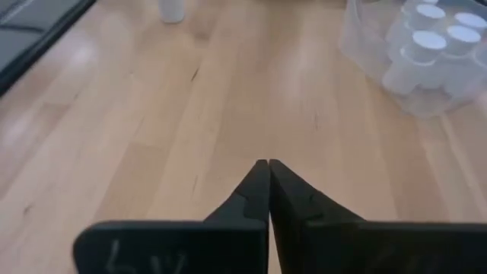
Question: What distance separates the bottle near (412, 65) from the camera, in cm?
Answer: 29.3

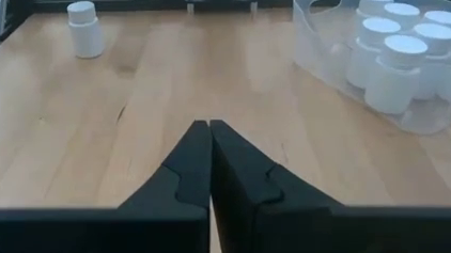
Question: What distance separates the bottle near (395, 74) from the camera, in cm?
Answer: 33.1

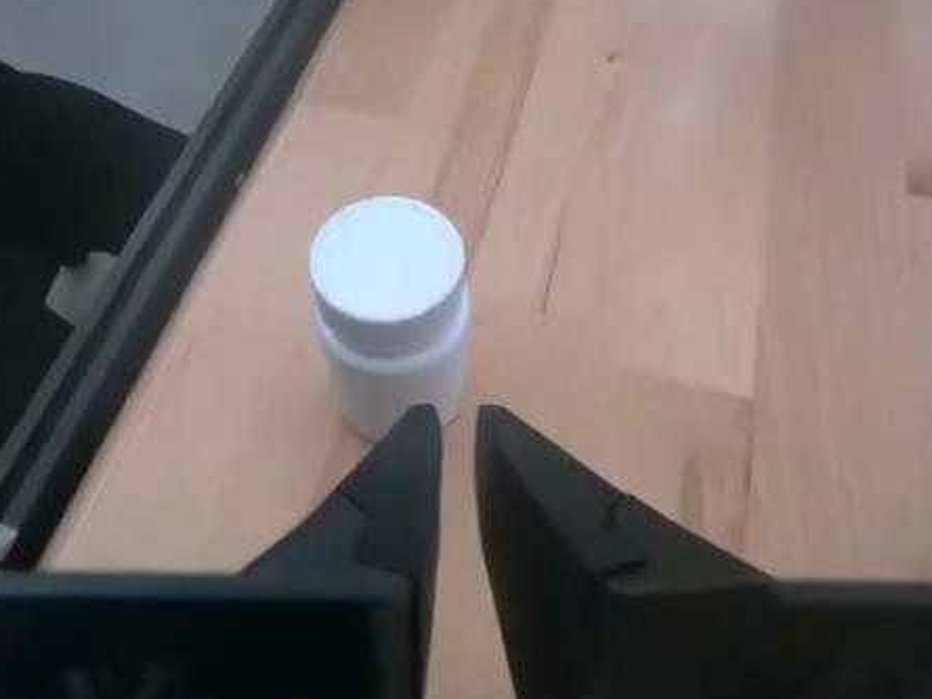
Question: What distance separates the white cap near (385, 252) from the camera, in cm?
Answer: 16.2

